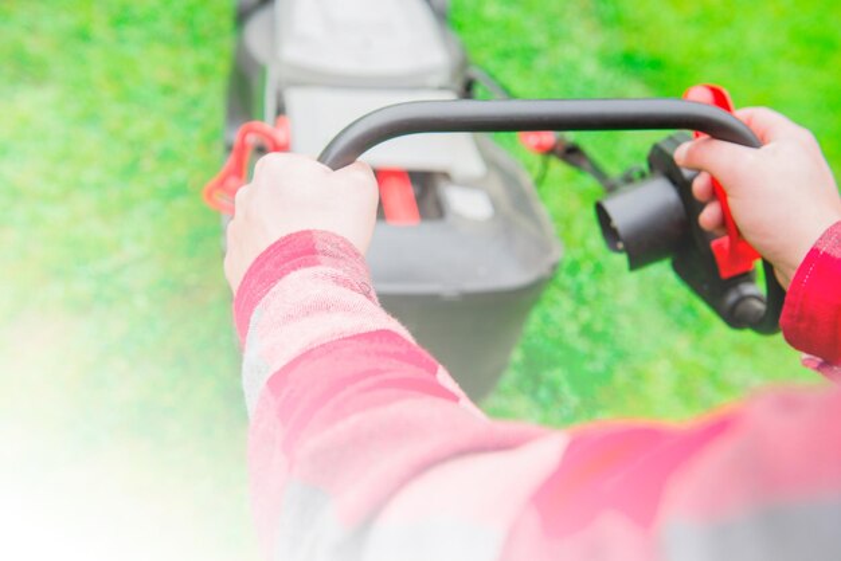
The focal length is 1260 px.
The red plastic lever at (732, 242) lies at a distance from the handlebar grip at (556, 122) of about 18.5 centimetres.
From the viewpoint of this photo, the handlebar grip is 78.1 centimetres away.
